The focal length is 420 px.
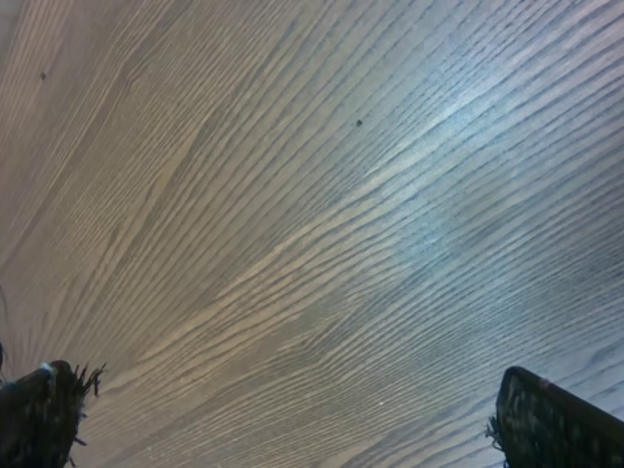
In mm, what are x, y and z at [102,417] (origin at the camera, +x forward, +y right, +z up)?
(485, -248, -217)

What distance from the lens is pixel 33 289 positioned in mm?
507

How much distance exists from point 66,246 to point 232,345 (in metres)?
0.24

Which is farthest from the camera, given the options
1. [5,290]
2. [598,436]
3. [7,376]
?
[7,376]

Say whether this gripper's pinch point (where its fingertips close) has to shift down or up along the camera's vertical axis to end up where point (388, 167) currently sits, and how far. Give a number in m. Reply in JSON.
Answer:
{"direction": "up", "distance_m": 0.079}

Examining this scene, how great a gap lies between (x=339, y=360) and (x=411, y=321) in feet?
0.22

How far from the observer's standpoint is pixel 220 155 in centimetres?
34.6

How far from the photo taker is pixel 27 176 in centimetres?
47.5

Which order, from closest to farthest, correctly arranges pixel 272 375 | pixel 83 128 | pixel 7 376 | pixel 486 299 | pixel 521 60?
pixel 521 60, pixel 486 299, pixel 272 375, pixel 83 128, pixel 7 376

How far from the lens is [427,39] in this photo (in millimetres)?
262

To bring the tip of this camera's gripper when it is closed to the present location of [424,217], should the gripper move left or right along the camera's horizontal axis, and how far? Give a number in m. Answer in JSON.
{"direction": "right", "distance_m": 0.078}

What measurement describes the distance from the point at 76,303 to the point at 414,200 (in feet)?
1.32

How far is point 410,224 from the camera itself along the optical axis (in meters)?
0.29

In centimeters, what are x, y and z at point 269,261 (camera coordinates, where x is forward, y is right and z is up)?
(34.1, -3.4, -2.3)

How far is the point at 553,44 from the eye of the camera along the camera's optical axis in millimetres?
234

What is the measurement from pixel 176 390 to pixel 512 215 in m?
0.35

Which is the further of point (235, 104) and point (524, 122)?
point (235, 104)

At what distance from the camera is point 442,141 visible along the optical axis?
26.8 cm

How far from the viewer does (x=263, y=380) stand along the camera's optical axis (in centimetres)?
36.5

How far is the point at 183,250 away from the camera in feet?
1.25

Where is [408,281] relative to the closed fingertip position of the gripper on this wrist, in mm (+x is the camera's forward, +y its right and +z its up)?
(198, 70, 2)

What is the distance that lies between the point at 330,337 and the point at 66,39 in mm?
386

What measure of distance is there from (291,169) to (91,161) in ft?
0.77

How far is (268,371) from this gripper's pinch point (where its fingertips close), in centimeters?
28.1

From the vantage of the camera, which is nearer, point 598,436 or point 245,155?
point 598,436

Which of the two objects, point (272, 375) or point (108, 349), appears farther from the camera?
point (108, 349)

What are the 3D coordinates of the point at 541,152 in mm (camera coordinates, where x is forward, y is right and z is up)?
(245, 131, 46)
